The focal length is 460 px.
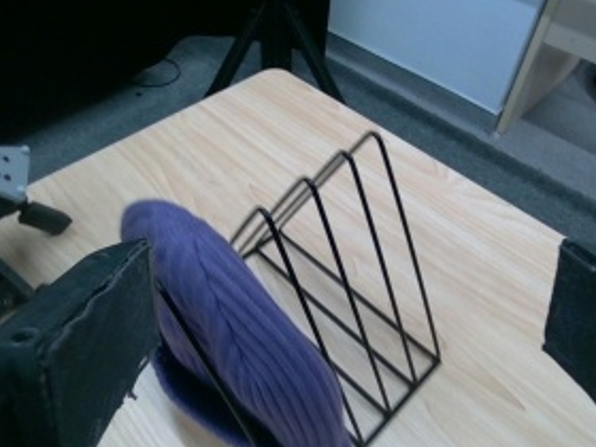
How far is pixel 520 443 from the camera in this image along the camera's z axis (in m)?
0.33

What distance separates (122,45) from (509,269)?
143.8cm

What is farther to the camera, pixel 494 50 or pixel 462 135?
pixel 462 135

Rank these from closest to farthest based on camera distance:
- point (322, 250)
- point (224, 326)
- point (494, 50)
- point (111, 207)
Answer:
point (224, 326), point (322, 250), point (111, 207), point (494, 50)

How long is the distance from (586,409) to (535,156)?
4.124ft

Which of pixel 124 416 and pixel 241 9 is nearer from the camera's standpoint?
pixel 124 416

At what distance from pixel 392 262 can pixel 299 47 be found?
125.1cm

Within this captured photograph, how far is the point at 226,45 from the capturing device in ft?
6.08

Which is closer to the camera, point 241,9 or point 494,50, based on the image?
point 494,50

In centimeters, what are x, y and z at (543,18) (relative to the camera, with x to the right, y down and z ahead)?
(65.5, -54.7, 121.0)

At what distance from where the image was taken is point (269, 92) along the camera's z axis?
61.0 cm

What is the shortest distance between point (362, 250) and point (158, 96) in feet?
4.54

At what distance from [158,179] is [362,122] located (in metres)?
0.25

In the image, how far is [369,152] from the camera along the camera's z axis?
53.4cm

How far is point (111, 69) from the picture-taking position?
4.951 feet

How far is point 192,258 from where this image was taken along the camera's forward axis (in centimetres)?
20.6

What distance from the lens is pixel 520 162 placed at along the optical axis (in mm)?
1405

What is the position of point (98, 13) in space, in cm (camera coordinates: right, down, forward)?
(-57.8, -61.1, 136.5)

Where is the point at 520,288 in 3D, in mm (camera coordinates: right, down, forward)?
(203, 59, 413)

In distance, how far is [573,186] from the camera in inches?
52.68

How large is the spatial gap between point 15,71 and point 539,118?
1621 millimetres

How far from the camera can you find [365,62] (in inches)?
67.54

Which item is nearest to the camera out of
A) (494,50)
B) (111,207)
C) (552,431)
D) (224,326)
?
(224,326)
